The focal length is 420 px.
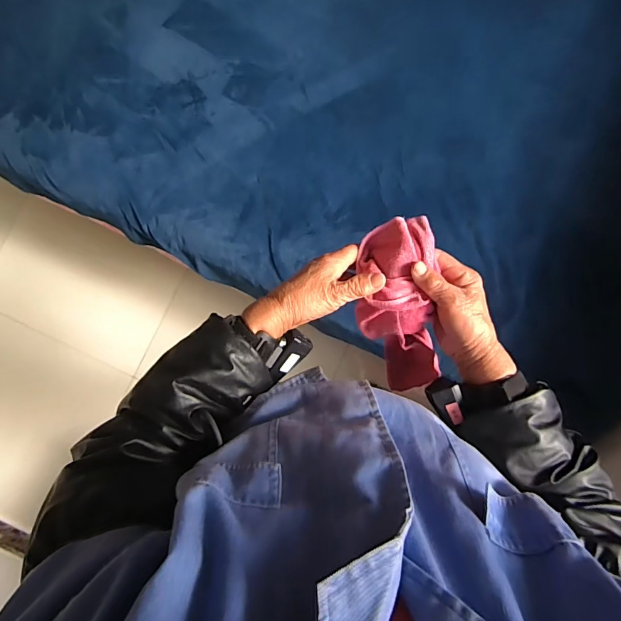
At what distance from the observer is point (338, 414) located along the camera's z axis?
1.241 feet

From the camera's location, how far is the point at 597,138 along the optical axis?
93.8 cm

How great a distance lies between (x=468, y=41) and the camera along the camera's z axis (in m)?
0.97

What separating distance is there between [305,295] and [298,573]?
0.25m

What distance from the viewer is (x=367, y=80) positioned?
3.115 ft

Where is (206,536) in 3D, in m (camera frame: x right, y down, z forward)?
(-0.059, 0.129, 0.237)

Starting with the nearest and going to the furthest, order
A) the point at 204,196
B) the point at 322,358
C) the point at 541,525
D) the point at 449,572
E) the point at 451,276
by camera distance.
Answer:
the point at 449,572 < the point at 541,525 < the point at 451,276 < the point at 204,196 < the point at 322,358

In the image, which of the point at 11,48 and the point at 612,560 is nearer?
the point at 612,560

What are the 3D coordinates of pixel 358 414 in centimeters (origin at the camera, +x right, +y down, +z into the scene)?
(4.3, 9.3, 37.4)

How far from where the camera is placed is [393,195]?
93.9 cm

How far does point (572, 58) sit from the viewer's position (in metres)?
0.94

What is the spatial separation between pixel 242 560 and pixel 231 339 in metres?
0.21

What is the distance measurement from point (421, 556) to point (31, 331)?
1.71 m

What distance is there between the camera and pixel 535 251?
949 mm

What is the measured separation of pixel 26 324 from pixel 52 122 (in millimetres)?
876

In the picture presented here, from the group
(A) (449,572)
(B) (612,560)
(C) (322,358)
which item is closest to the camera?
(A) (449,572)

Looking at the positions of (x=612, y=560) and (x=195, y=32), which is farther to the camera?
(x=195, y=32)

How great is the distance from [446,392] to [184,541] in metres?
0.30

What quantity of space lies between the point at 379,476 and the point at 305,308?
186 mm

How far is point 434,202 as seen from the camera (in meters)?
0.94

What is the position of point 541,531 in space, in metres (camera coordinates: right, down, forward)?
(0.154, 0.148, 0.278)

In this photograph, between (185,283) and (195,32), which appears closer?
(195,32)

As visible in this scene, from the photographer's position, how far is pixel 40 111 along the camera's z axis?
0.95 m
